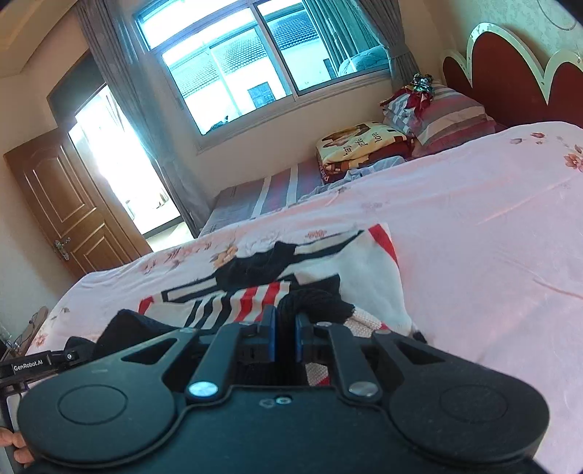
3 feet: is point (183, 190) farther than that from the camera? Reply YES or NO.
YES
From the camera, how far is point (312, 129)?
It's about 5.7 feet away.
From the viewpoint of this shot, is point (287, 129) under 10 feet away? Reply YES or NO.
YES
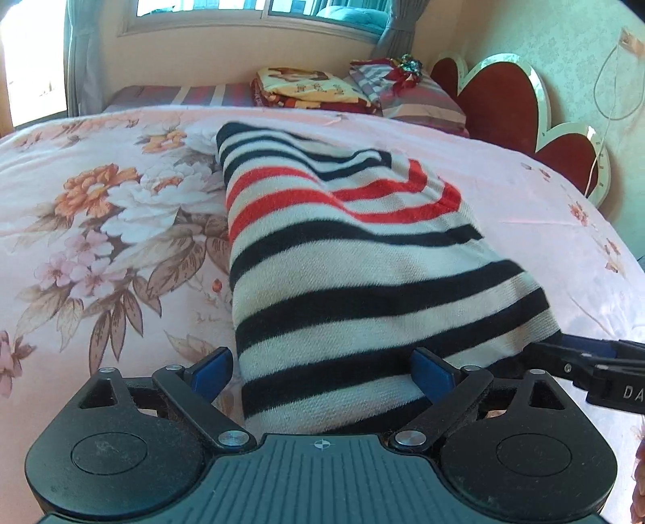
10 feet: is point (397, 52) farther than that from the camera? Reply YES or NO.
NO
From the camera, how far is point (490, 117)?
It's about 4.0 feet away.
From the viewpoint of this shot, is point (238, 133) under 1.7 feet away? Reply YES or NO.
YES
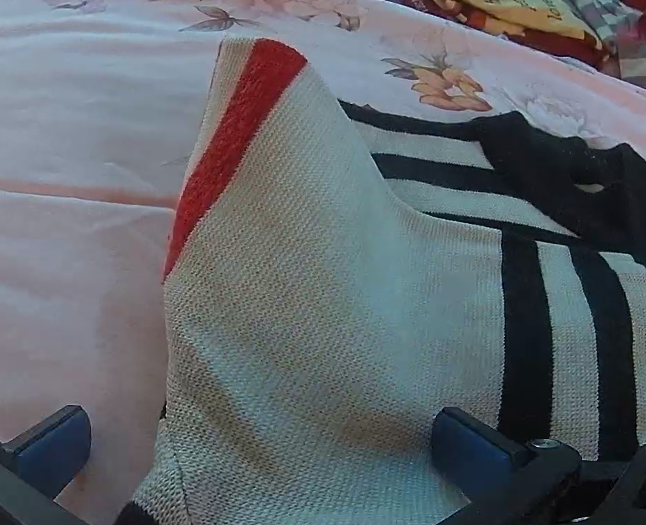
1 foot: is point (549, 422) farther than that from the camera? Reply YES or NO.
NO
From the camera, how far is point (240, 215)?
It's about 0.4 feet away.
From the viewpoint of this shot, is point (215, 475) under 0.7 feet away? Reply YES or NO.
YES
